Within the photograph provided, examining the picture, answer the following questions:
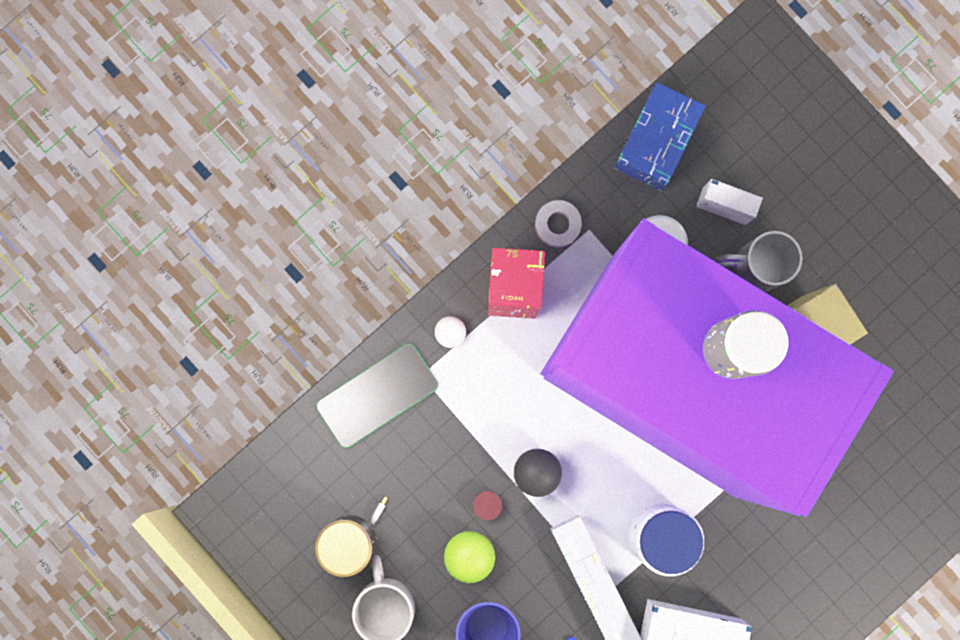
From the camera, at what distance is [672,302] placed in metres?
1.689

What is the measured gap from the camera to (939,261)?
2.117m

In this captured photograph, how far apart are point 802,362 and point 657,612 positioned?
48.4 cm

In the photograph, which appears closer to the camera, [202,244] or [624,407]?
[624,407]

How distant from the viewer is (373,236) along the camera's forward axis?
10.001 ft

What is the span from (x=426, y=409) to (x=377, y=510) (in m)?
0.155

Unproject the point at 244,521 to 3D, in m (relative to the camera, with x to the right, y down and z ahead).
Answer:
(-0.326, 0.279, 2.090)

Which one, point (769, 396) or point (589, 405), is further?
point (589, 405)

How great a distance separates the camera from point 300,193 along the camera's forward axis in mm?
3054

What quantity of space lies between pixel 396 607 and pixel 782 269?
28.04 inches

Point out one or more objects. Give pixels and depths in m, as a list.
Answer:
- phone (377, 395): 2.093 m
- box (516, 283): 1.903 m

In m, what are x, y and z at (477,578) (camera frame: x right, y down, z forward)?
(-0.003, 0.348, 2.036)

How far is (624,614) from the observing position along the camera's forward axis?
6.690ft

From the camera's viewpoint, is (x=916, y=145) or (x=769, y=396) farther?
(x=916, y=145)

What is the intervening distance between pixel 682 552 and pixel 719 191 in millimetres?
486

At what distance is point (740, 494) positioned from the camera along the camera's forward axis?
1948 millimetres

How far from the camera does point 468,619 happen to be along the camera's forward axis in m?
2.067

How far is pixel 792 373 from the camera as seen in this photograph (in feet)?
5.526
